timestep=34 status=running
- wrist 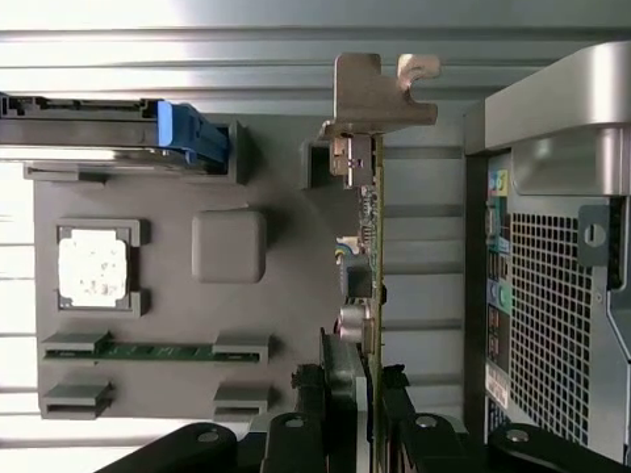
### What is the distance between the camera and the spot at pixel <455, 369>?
36.3 cm.

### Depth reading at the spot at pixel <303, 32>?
34.7 cm.

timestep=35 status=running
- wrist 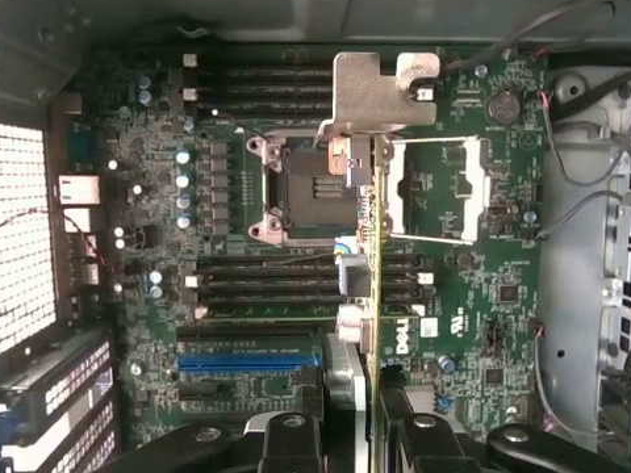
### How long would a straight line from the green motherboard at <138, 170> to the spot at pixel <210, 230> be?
6.0 cm.

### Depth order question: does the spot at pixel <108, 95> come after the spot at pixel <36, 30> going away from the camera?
Yes.

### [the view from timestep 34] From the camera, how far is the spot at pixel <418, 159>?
35.3 cm.

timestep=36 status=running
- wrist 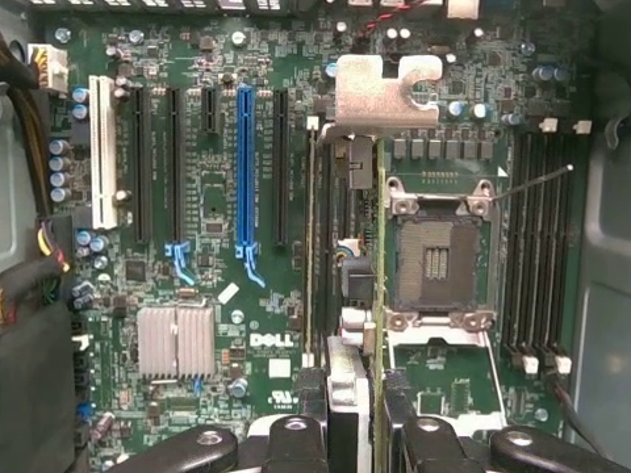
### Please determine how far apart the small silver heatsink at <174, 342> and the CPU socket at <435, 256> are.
16.6 cm.

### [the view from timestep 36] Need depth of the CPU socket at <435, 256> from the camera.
31.5 cm.

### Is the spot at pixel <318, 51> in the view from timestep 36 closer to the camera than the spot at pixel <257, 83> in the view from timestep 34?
Yes.

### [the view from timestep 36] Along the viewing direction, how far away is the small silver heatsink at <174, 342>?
31.3 cm.

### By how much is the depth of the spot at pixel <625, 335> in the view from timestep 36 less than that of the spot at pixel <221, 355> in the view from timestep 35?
6.9 cm.

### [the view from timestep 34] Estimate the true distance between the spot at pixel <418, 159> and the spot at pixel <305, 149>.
8.8 cm.

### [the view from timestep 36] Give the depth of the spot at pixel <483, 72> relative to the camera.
30.3 cm.

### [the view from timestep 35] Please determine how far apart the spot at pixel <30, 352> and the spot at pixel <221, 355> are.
11.6 cm.

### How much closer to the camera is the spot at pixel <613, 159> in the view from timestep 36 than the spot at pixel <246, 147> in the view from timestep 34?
4.4 cm.

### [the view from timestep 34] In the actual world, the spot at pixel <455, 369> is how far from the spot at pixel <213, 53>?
27.5 cm.

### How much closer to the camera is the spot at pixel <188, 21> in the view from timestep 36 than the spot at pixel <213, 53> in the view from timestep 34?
5.3 cm.

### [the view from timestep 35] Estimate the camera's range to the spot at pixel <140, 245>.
33.2 cm.

